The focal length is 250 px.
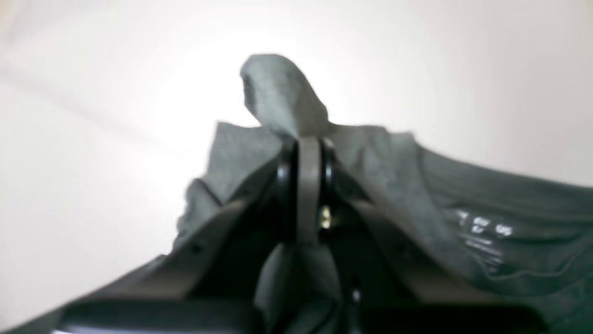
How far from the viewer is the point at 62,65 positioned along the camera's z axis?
0.333 meters

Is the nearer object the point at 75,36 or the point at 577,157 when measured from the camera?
the point at 577,157

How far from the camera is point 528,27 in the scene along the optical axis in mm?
270

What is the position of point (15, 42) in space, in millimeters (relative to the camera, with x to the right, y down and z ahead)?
(-418, -185, 355)

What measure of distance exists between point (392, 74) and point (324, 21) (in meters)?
0.103

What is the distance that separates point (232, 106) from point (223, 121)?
20mm

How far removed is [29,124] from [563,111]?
62.9 cm

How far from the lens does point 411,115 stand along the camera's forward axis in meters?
0.268

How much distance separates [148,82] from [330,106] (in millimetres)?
226

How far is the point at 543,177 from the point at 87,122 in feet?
1.676

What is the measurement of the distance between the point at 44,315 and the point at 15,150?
0.695 feet

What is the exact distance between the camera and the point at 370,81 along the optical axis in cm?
27.8

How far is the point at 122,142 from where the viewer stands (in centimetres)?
29.8

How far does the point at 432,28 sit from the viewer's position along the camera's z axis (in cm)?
28.0

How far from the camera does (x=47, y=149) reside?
0.312m

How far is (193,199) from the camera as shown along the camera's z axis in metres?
0.266

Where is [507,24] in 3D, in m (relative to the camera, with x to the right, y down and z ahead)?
(0.226, -0.159, 0.273)

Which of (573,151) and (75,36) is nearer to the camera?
(573,151)

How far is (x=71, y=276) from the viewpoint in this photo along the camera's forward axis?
275mm

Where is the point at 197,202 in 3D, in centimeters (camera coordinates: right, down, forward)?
(-10.9, 3.5, 26.3)
